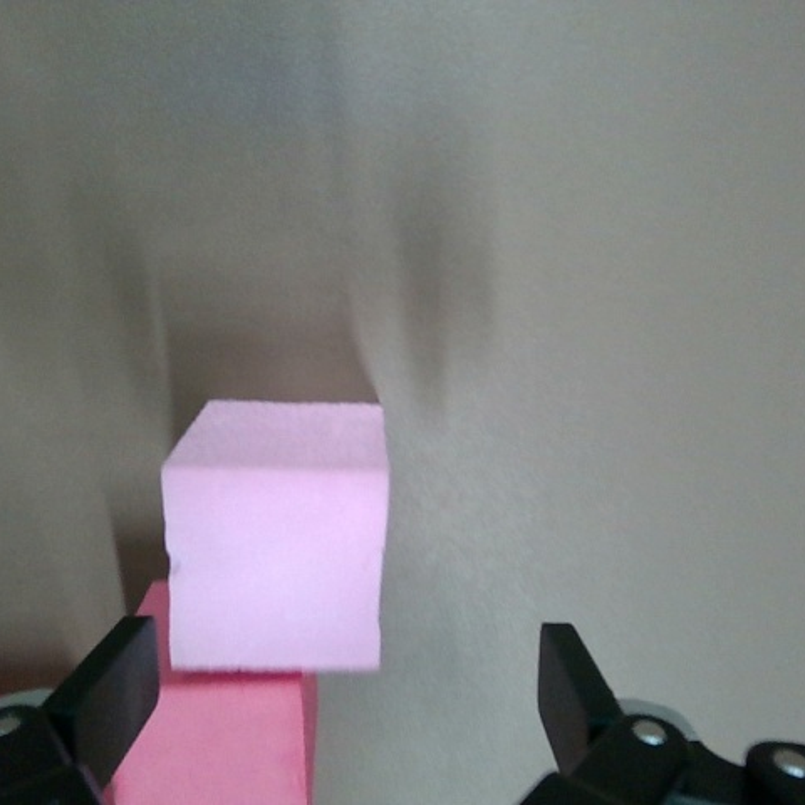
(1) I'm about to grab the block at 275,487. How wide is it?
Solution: 54 mm
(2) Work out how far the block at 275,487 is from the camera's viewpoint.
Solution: 159 mm
